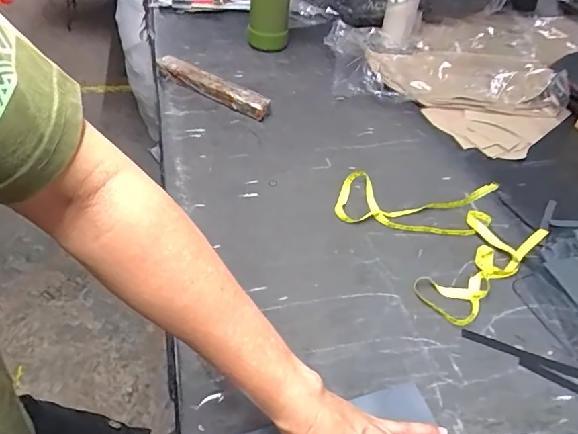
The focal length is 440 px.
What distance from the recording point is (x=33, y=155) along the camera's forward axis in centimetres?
24.6

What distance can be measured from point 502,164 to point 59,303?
56.81 inches

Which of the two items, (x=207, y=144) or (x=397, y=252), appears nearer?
(x=397, y=252)

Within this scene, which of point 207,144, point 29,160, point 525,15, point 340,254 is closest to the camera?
point 29,160

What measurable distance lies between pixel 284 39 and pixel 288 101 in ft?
0.89

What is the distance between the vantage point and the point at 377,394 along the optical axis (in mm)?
448

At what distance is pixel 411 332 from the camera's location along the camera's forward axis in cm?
50.5

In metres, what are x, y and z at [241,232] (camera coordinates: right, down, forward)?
(-0.065, 0.021, 0.595)

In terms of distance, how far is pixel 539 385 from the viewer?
472 millimetres

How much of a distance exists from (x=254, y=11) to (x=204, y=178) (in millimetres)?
570

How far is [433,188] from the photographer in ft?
2.36

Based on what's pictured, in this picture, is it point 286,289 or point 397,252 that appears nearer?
point 286,289

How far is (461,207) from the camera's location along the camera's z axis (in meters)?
0.67

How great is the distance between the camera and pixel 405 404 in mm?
441

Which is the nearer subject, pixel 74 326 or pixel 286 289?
pixel 286 289

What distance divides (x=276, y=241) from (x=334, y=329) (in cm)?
15.3

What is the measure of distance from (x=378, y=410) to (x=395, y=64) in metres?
0.92

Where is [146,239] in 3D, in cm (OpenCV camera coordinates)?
(-9.6, 1.5, 29.5)

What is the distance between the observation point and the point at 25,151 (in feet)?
0.80

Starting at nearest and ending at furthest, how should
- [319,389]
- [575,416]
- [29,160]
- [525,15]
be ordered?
[29,160] < [319,389] < [575,416] < [525,15]

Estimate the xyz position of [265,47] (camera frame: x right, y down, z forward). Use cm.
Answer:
(-5.8, -41.6, 107.8)

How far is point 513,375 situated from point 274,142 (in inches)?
19.71

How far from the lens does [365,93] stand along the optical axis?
0.89m
